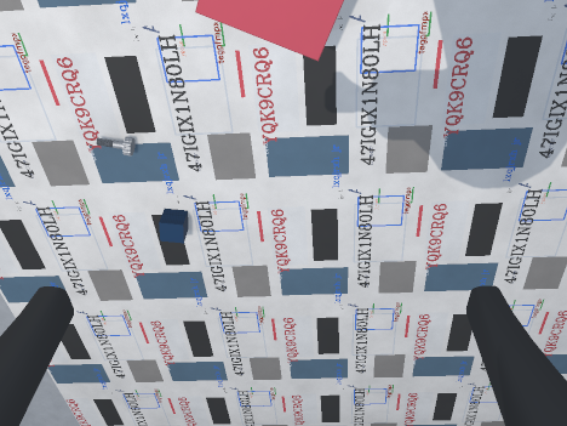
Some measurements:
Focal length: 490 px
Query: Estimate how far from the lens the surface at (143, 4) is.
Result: 44.0 centimeters
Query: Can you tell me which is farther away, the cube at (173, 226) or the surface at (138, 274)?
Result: The surface at (138, 274)
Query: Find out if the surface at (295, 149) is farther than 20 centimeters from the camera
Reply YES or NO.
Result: YES
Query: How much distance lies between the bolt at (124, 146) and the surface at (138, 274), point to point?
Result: 20.1 centimeters
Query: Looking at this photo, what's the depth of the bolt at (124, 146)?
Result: 50.7 centimeters
